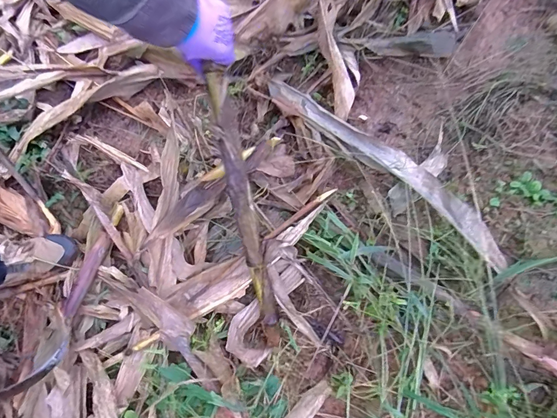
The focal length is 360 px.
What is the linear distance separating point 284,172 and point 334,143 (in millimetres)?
123

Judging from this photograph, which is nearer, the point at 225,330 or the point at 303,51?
the point at 225,330

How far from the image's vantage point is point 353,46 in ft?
2.874

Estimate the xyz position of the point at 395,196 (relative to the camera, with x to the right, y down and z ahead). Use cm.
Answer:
(22.6, -2.4, 73.4)

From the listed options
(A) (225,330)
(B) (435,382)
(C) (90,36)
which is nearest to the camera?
(B) (435,382)

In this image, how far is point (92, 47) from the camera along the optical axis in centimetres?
97.4

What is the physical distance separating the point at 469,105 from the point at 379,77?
0.212 metres

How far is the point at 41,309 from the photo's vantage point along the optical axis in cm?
73.0

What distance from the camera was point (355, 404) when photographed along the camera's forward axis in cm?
64.2

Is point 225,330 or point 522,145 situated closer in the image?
point 225,330

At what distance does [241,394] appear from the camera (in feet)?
2.062

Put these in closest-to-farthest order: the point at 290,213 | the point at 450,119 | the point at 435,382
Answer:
1. the point at 435,382
2. the point at 290,213
3. the point at 450,119

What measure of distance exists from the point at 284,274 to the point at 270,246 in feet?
0.227

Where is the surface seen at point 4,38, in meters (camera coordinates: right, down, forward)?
(-0.831, -0.518, 1.025)

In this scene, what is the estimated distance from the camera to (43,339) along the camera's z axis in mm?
704

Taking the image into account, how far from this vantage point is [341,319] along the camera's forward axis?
0.681 m

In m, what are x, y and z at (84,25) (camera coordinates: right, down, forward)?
(-0.537, -0.507, 0.955)

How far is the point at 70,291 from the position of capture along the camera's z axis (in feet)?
2.463

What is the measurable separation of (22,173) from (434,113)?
3.288 feet

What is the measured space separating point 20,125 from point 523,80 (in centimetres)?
119.8

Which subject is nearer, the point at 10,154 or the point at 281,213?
the point at 281,213

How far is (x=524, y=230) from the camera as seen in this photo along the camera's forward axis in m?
0.722

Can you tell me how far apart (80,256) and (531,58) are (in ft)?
3.704
